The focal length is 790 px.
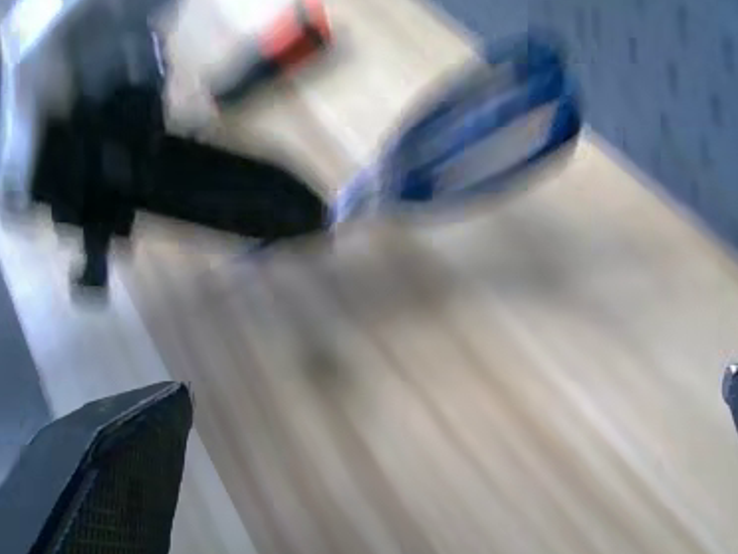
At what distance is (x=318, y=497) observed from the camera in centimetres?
29.5

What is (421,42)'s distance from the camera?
1.528 feet

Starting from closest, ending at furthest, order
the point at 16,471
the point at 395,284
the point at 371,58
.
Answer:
the point at 16,471 < the point at 395,284 < the point at 371,58

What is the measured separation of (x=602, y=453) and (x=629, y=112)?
155 millimetres

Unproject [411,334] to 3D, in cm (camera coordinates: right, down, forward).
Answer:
(1.8, 2.5, 33.5)

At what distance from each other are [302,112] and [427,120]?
153 mm

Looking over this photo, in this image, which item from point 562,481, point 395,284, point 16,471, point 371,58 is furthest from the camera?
point 371,58

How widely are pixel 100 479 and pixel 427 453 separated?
0.24 metres

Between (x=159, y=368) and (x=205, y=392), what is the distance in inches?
1.06

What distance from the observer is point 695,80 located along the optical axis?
0.30 metres

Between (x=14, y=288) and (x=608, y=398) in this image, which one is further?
(x=14, y=288)

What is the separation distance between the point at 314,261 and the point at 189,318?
0.209 feet

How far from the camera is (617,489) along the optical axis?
274 millimetres

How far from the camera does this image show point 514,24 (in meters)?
0.41

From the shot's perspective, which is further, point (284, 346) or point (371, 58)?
point (371, 58)

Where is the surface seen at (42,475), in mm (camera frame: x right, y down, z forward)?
(-30, 18, 71)

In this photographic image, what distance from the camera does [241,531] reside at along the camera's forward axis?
0.958ft

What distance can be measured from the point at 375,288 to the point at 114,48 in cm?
14.6

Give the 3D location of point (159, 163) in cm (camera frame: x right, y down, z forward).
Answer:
(-7.8, -4.2, 29.7)

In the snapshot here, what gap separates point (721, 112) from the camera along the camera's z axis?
294 millimetres

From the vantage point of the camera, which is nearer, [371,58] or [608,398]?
[608,398]

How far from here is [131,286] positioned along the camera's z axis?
15.00 inches

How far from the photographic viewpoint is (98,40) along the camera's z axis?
0.26m
